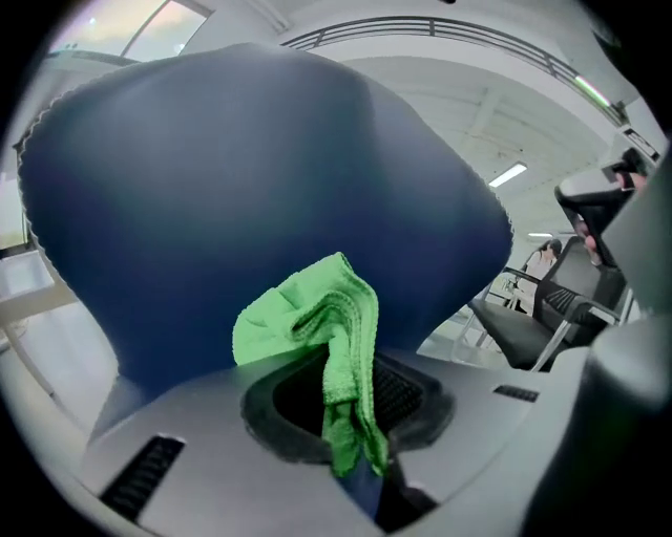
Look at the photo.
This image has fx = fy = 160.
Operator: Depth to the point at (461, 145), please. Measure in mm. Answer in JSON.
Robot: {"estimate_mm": 1923}
